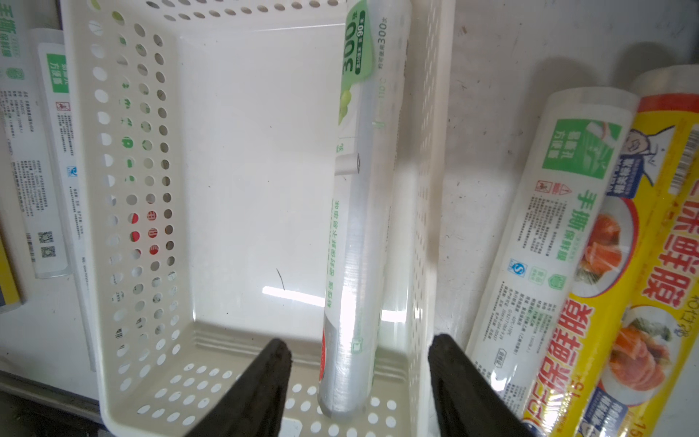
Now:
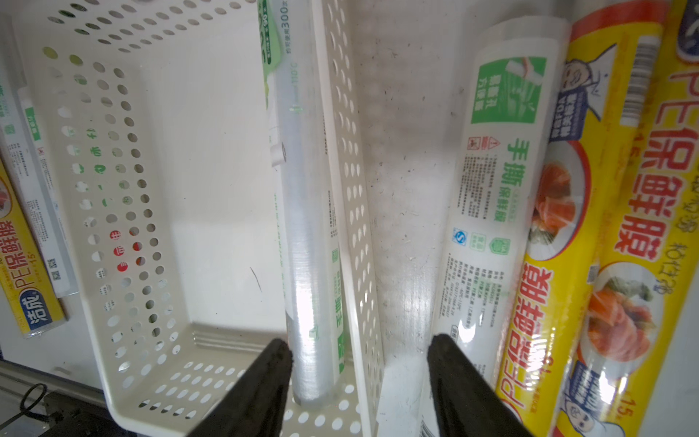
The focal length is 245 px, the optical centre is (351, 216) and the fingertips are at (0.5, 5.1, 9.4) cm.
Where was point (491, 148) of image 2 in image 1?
[562, 194]
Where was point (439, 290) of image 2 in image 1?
[484, 313]
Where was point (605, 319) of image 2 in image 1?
[627, 353]
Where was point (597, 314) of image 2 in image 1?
[621, 348]
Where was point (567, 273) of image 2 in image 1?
[603, 310]
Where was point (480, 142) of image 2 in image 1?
[551, 186]
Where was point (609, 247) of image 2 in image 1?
[638, 292]
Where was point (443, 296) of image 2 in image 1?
[491, 320]
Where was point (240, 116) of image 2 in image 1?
[292, 114]
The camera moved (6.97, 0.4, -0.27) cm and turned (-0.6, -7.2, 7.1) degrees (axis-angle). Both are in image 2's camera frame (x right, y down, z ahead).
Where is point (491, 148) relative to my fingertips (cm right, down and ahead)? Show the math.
Same point in image 1: (562, 194)
Lens distortion: small
With the camera's turn undone = (562, 194) rotated by (0.6, 7.2, -7.1) degrees = (617, 157)
Parallax in x = 617 - 491 = 126 px
Pixels from centre = 617 - 351 = 266 px
Depth = (focal length · move right - pixels from centre · move ahead) / parallax = (245 · 6.97 - 266 · (-0.27)) / 126 = (1707.65 - (-71.82)) / 126 = 1779.47 / 126 = 14.1 cm
Right of the camera ≈ 8.1 cm
Down from the camera ≈ -3.6 cm
From the fingertips = (right, down, depth) - fingertips = (8.1, -3.6, 14.1) - (0.5, 5.1, 9.4) = (7.6, -8.7, 4.7) cm
Between the fingers? no
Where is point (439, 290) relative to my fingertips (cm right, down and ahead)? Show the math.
Same point in image 1: (484, 313)
Lens distortion: small
With the camera's turn undone = (484, 313) rotated by (0.6, 7.2, -7.1) degrees = (539, 298)
Parallax in x = 539 - 439 = 100 px
Pixels from centre = 539 - 351 = 188 px
Depth = (focal length · move right - pixels from centre · move ahead) / parallax = (245 · 6.97 - 188 · (-0.27)) / 100 = (1707.65 - (-50.76)) / 100 = 1758.41 / 100 = 17.6 cm
Right of the camera ≈ 6.3 cm
Down from the camera ≈ 5.0 cm
From the fingertips = (right, down, depth) - fingertips = (6.3, 5.0, 17.6) - (0.5, 5.1, 9.4) = (5.8, -0.1, 8.2) cm
Between the fingers? no
